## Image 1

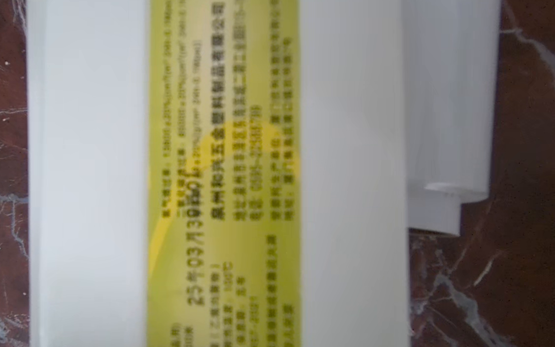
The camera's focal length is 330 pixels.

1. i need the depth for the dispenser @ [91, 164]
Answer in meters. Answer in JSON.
{"result_m": 0.058}
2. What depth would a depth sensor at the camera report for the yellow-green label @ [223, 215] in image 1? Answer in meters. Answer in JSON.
{"result_m": 0.064}
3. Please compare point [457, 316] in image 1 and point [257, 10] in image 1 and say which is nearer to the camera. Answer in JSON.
{"result": "point [257, 10] in image 1"}
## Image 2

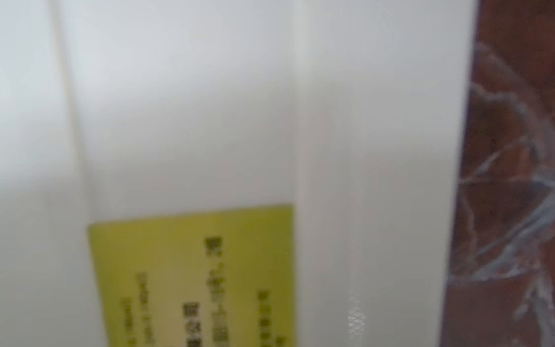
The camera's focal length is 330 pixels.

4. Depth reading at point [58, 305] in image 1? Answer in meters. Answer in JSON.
{"result_m": 0.053}
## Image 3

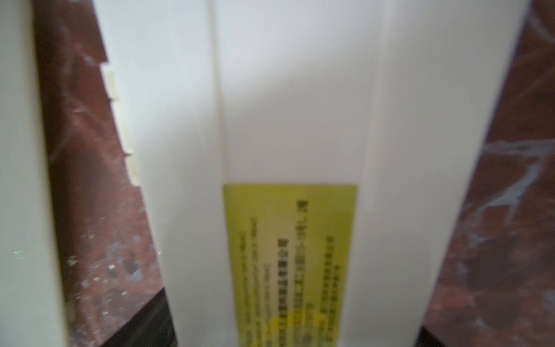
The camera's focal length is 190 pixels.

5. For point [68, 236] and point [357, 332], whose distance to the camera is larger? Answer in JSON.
{"result": "point [68, 236]"}
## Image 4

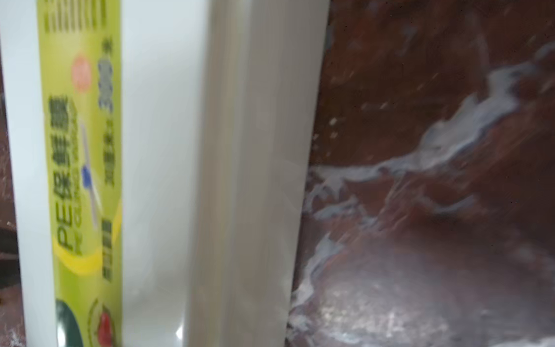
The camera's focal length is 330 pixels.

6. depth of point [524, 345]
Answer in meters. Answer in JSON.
{"result_m": 0.143}
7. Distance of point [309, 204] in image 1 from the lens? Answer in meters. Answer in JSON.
{"result_m": 0.069}
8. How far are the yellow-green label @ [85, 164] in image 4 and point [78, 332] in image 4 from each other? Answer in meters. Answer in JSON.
{"result_m": 0.052}
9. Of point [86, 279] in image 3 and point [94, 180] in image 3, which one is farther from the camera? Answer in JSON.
{"result": "point [86, 279] in image 3"}
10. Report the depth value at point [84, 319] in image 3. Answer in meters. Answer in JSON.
{"result_m": 0.202}
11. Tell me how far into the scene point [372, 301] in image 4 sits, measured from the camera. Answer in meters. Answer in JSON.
{"result_m": 0.160}
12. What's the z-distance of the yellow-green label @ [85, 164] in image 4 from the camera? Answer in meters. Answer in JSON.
{"result_m": 0.081}
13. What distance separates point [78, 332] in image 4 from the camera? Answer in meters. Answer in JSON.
{"result_m": 0.091}
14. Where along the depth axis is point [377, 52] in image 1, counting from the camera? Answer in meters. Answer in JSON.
{"result_m": 0.075}
